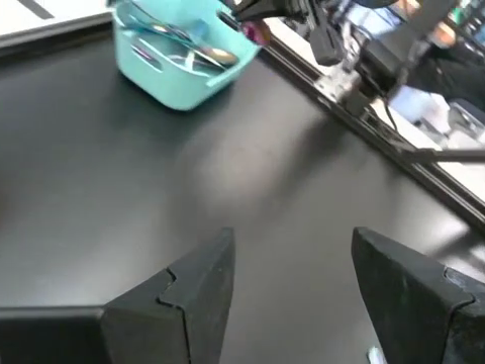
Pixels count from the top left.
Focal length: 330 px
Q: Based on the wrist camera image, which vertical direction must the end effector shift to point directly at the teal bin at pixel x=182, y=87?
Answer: up
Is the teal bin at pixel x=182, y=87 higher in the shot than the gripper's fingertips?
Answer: yes
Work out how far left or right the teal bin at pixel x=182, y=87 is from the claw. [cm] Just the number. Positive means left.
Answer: 11.4
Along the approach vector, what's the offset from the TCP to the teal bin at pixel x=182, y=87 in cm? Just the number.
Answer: 32.5
